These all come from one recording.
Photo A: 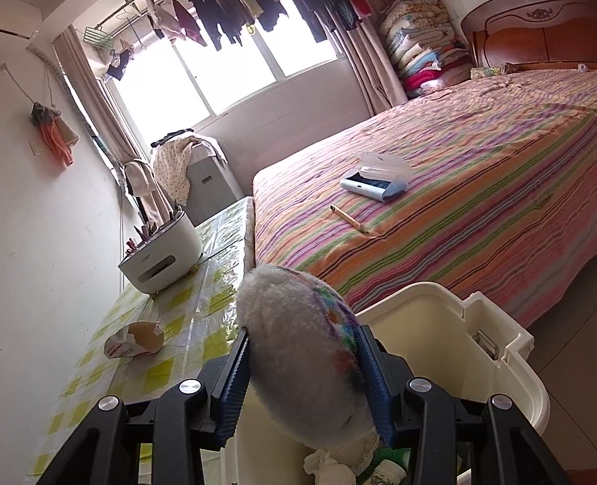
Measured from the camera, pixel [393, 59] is 90 inches away.
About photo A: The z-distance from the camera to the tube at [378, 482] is 7 inches.
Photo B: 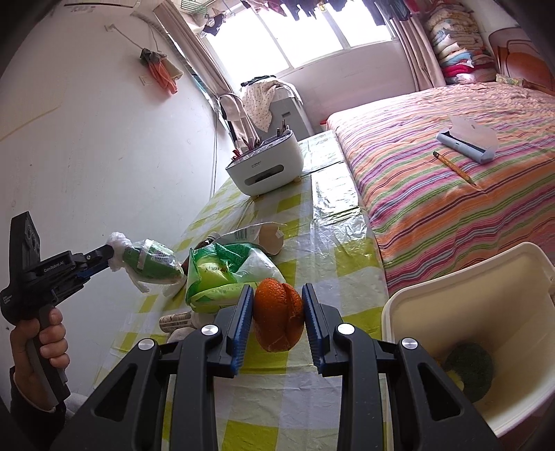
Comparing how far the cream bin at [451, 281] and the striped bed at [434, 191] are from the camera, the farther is the striped bed.
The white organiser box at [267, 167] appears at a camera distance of 20 inches.
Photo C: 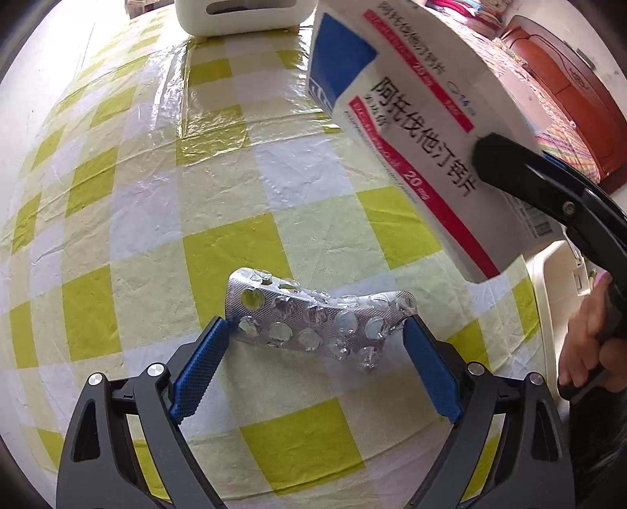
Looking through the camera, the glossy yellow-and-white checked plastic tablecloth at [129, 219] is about 5 inches away.
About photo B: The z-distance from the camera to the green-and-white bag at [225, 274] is 10 inches.
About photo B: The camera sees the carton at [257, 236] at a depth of 11 inches.
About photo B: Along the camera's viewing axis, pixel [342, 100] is 85 inches out.
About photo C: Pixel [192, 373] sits 3 inches from the camera.
